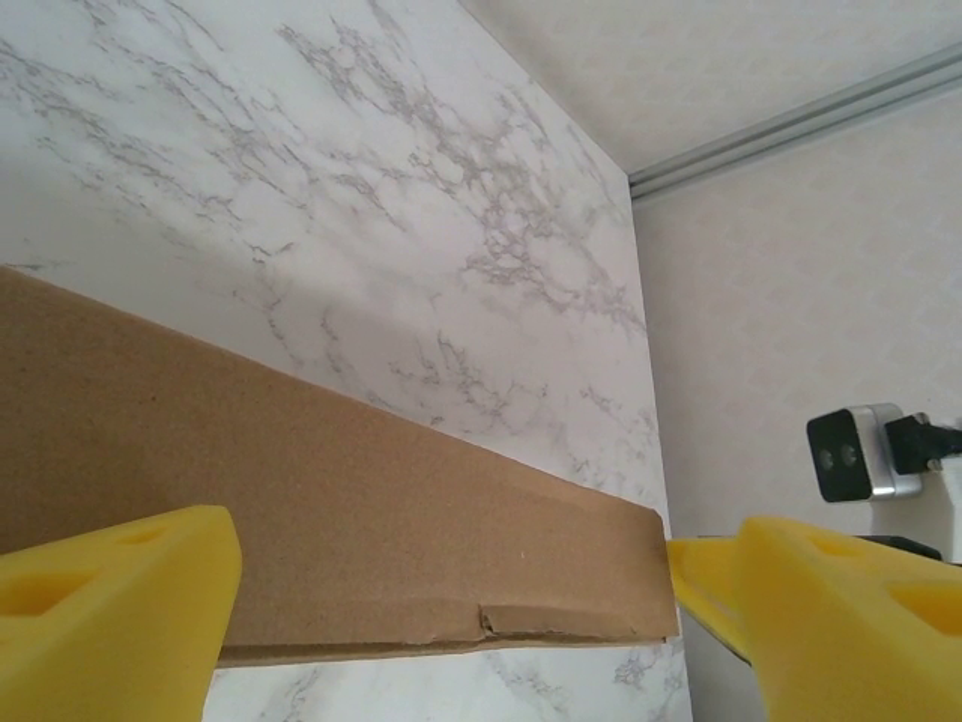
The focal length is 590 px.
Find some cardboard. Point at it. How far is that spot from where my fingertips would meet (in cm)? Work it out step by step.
Where the fingertips would meet: pixel (484, 542), depth ≈ 9.5 cm
Cardboard: pixel (396, 537), depth ≈ 13.9 cm
Forward = object depth - fingertip depth = 13.9 - 9.5 = 4.4 cm
Right of the fingertips ≈ -2.1 cm
Down from the fingertips ≈ 1.3 cm
Total distance = sqrt(forward^2 + right^2 + down^2) = sqrt(4.4^2 + (-2.1)^2 + 1.3^2) = 5.0 cm
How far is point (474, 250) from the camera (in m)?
0.478
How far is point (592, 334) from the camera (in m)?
0.631
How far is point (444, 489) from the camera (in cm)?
15.8
